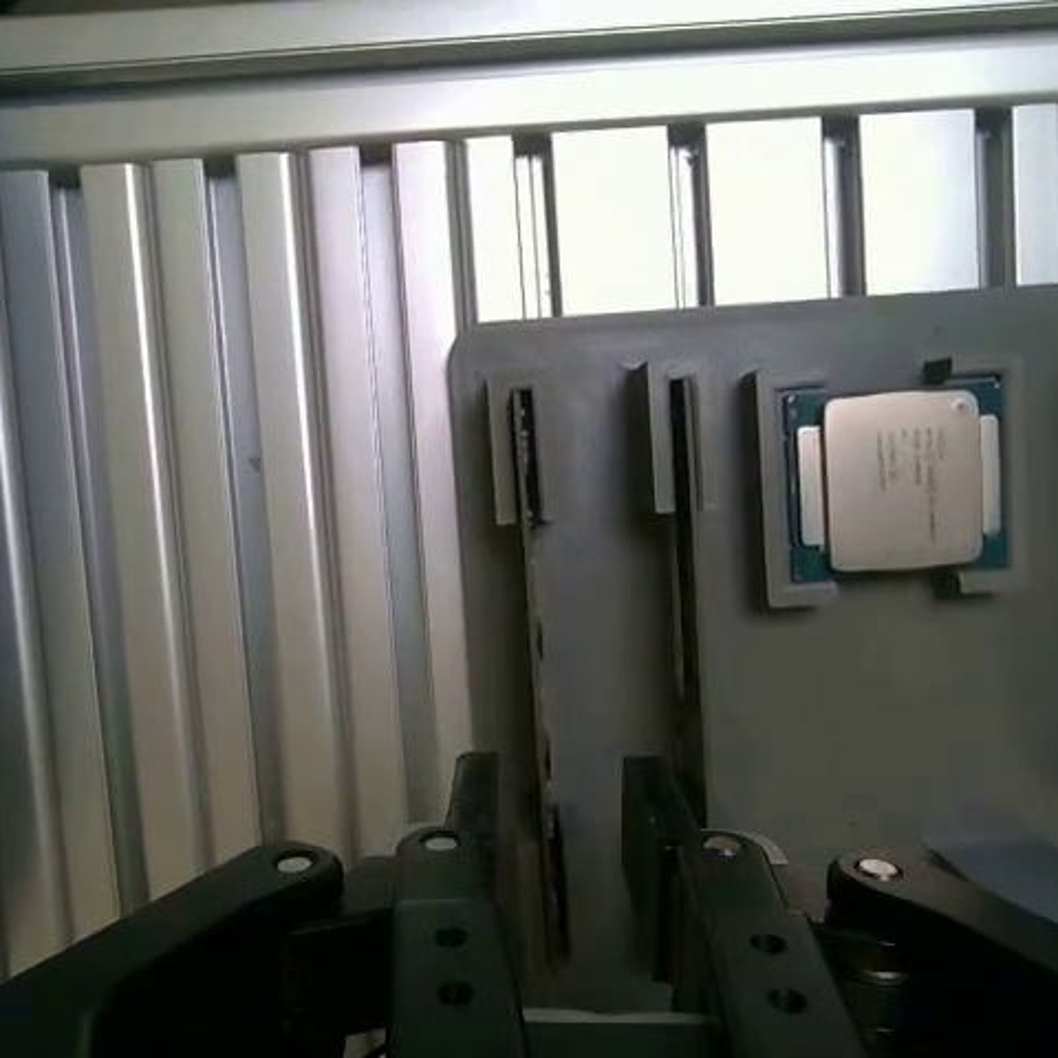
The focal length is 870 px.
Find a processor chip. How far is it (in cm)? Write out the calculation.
Location: (902, 452)
Opposite edges: (899, 393), (908, 567)
Size in the image = sqrt((908 - 899)^2 + (567 - 393)^2) = 174 px
Actual size ≈ 4.1 cm
Depth = focal length * actual size / size in the image = 870 * 4.1 / 174 = 20.5 cm
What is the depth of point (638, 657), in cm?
22.3
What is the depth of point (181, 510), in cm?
22.8
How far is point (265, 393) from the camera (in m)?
0.226
